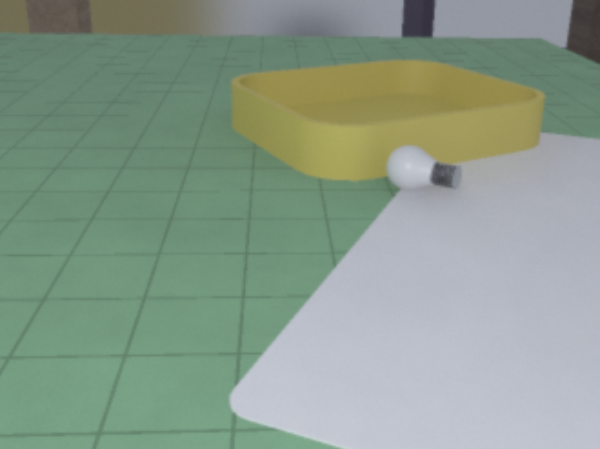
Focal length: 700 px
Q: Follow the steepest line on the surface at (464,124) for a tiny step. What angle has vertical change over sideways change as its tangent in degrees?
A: 90 deg
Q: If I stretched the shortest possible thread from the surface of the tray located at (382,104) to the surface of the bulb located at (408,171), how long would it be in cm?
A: 0.9 centimeters
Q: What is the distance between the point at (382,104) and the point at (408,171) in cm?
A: 16.5 centimeters
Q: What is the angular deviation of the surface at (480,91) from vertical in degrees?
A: 0 deg
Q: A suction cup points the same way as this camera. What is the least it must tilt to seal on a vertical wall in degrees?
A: 24 deg
